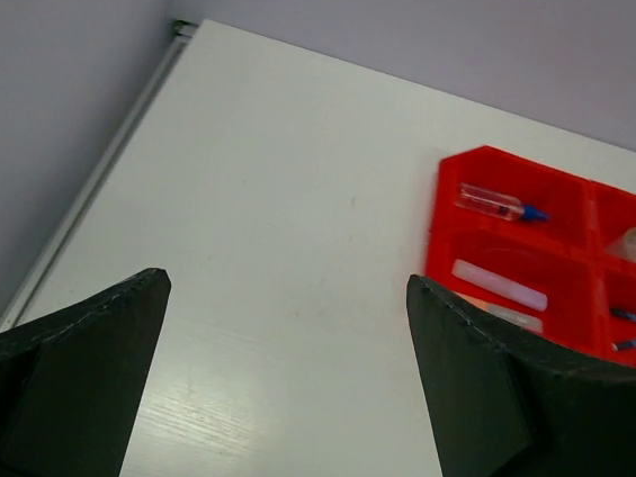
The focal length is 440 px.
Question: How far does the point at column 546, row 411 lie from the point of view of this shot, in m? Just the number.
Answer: 0.065

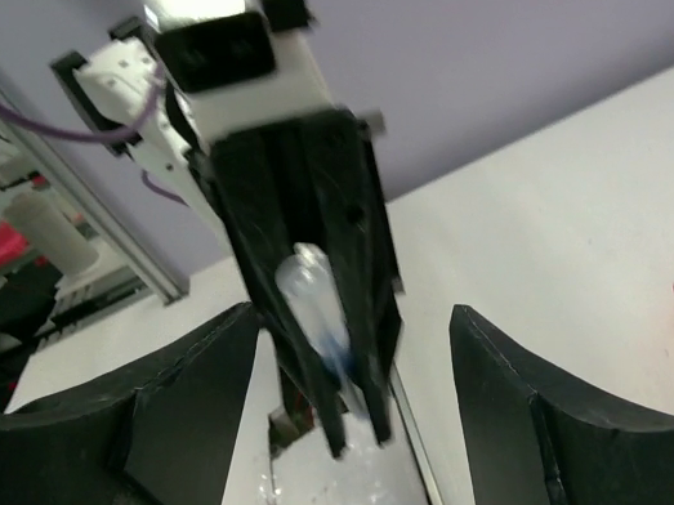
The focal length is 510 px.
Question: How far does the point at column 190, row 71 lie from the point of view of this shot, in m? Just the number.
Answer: 0.192

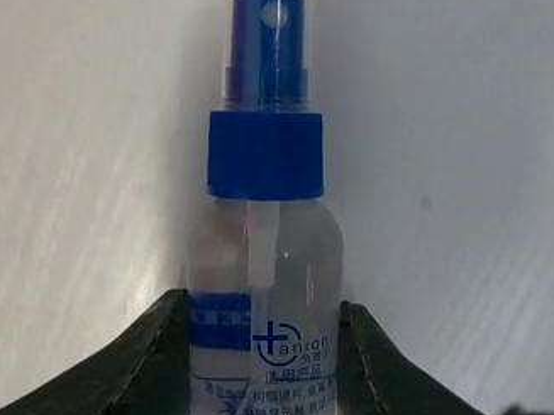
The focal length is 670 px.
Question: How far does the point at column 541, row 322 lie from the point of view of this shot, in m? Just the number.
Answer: 0.151

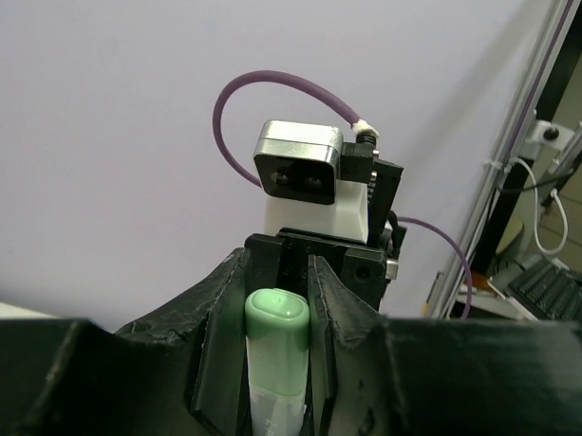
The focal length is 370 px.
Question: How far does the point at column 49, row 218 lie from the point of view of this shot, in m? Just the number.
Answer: 0.803

